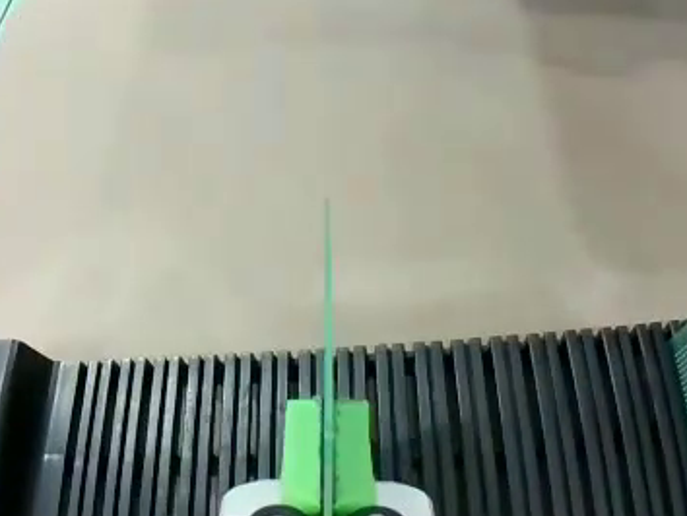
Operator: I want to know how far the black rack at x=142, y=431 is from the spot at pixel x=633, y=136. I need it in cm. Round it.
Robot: approximately 30 cm
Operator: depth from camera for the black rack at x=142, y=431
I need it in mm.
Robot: approximately 273 mm
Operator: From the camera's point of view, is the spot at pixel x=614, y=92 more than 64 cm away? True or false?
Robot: false
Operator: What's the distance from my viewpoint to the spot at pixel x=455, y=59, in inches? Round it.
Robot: approximately 16 in
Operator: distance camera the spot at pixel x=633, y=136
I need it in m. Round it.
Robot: approximately 0.36 m
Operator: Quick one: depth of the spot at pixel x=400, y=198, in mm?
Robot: approximately 352 mm
